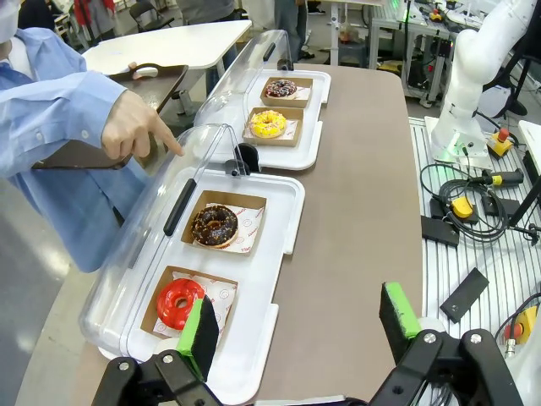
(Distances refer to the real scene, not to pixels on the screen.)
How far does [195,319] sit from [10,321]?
2026mm

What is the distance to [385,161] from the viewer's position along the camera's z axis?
739mm

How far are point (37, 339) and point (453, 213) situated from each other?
204.8cm

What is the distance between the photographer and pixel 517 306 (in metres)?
0.598

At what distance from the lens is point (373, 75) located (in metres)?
1.033

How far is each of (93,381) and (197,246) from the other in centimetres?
32.1

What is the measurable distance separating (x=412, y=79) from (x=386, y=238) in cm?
256.6

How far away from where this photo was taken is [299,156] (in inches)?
28.62

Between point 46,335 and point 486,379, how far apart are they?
1.914 m

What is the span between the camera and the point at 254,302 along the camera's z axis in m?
0.503

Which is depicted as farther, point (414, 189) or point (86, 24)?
point (86, 24)

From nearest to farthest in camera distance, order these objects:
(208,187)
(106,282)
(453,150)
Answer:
(106,282), (208,187), (453,150)

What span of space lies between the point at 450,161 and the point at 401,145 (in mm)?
289

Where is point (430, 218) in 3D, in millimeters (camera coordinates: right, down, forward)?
(481, 26, 797)

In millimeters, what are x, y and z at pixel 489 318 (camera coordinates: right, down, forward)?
(583, 282, 608)

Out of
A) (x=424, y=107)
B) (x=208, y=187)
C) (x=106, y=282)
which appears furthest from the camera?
(x=424, y=107)

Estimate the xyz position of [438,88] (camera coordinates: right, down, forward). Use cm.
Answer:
(157.2, -109.3, 231.3)

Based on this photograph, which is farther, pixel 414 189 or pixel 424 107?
pixel 424 107

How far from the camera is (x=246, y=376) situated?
0.423 metres

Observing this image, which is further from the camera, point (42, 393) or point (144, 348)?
point (42, 393)

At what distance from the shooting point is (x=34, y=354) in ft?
4.031

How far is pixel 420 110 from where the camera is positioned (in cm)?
239.1

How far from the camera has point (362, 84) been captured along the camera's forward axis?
3.233 ft
